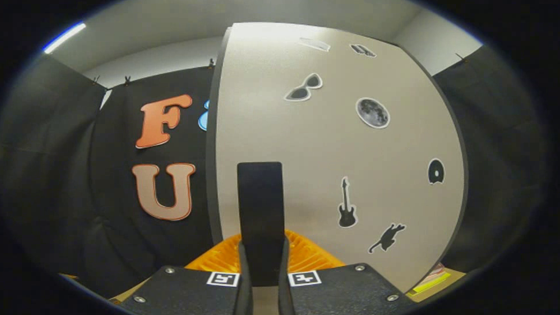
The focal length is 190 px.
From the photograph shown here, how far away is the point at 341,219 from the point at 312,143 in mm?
106

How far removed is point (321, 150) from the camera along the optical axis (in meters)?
0.208

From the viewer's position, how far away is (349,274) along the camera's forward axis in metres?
0.066

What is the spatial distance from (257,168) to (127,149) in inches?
36.14

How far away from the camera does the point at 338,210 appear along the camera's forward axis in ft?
0.644

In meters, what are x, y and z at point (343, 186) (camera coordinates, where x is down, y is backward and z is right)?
(0.037, -0.203, 0.074)

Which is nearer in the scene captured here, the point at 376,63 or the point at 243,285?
the point at 243,285

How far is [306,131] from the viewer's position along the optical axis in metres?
0.211

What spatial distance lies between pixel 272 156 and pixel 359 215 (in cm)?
13.3

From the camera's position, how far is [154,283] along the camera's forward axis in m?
0.048

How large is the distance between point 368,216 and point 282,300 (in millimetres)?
180

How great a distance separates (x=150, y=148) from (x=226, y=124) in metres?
0.725

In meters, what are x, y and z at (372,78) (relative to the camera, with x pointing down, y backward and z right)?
(-0.144, -0.246, 0.153)

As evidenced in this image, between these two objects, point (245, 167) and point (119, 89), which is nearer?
point (245, 167)

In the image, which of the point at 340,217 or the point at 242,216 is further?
the point at 340,217

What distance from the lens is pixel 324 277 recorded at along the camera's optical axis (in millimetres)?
66

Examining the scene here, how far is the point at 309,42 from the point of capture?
25.3 centimetres

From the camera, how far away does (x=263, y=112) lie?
0.691 feet

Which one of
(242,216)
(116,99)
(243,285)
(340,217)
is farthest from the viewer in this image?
(116,99)

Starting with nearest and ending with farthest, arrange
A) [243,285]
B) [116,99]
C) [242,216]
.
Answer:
[243,285]
[242,216]
[116,99]

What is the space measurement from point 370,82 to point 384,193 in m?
0.189

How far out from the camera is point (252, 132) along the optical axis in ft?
0.666

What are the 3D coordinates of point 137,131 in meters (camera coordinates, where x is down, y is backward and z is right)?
(-0.155, -0.707, -0.706)
